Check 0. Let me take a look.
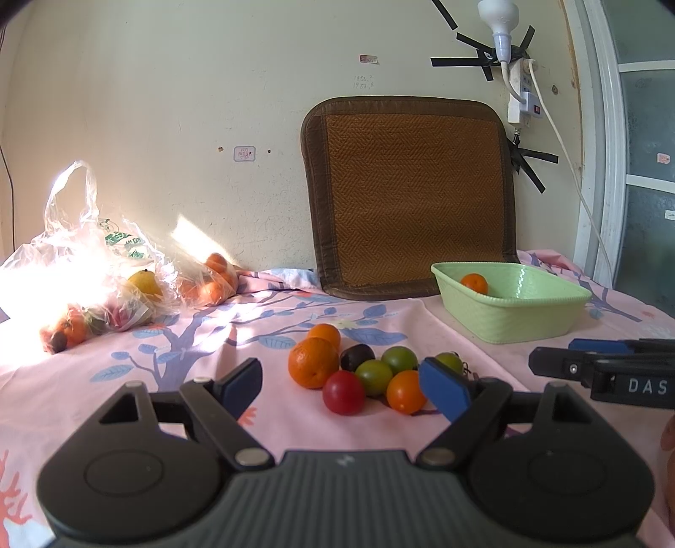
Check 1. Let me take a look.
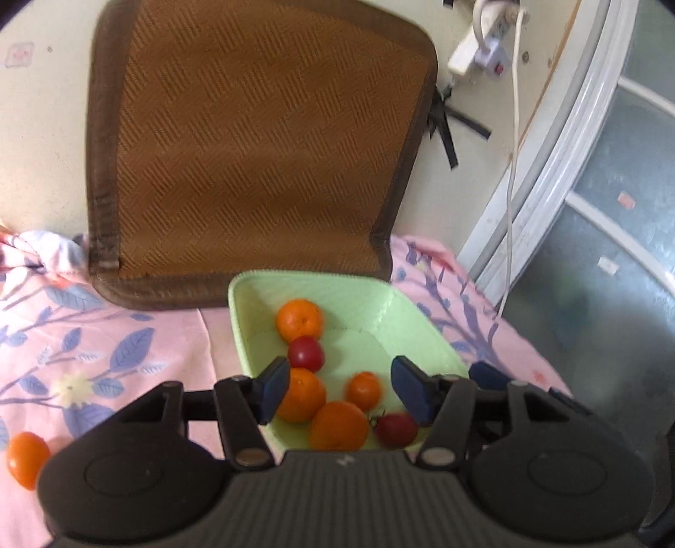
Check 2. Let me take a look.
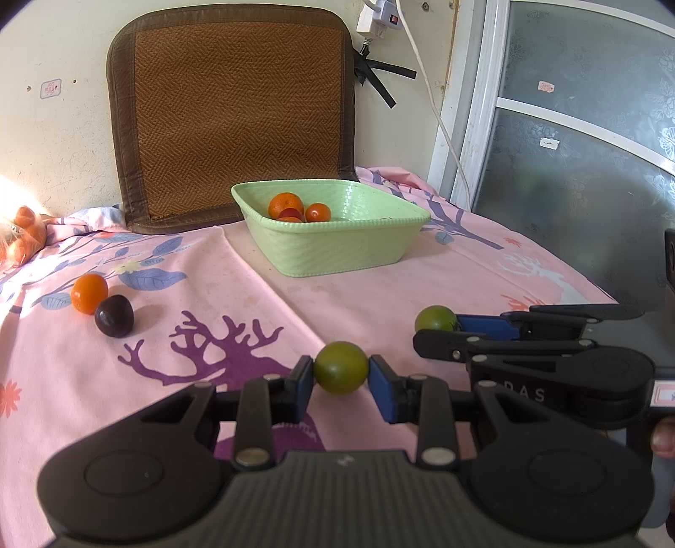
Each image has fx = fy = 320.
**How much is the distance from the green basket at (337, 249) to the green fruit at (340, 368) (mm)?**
137

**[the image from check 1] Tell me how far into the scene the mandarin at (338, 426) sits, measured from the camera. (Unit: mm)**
175

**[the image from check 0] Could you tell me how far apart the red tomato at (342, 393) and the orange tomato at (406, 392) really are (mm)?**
43

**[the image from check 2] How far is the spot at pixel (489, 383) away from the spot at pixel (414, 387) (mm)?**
27

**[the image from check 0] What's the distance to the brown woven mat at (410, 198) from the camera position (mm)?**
501

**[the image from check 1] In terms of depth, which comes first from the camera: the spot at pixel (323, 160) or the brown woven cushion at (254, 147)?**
brown woven cushion at (254, 147)

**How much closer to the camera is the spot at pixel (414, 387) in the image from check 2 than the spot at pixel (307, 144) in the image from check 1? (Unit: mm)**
201

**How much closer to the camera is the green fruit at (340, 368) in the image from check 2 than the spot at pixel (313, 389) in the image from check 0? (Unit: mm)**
92

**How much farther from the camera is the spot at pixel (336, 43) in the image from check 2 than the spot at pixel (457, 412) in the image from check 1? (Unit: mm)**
319

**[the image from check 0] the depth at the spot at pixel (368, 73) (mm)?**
432

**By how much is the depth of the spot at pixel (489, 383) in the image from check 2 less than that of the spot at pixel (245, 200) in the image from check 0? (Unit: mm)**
373

